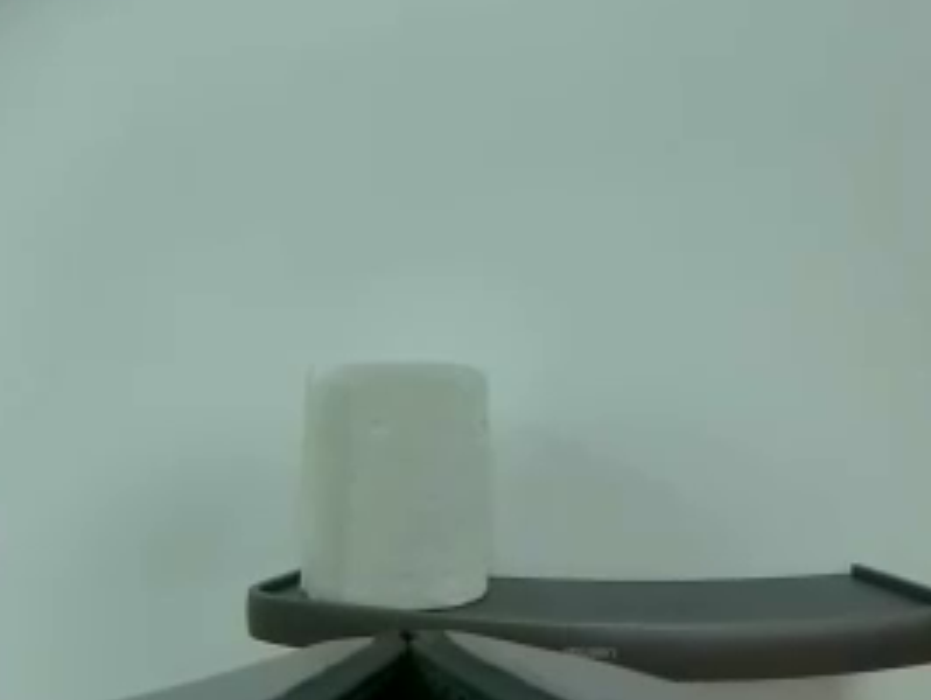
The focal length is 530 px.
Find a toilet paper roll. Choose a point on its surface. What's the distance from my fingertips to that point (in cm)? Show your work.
Where the fingertips would meet: pixel (373, 615), depth ≈ 10.7 cm
Toilet paper roll: pixel (393, 484), depth ≈ 21.5 cm
Forward = object depth − fingertip depth = 21.5 − 10.7 = 10.8 cm
Right of the fingertips ≈ 0.2 cm
Down from the fingertips ≈ -0.4 cm
Straight-line distance = √(forward² + right² + down²) = √(10.8² + 0.2² + (-0.4)²) = 10.8 cm
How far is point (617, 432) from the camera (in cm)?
28.0
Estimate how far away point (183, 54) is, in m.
0.507
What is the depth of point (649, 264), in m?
0.299
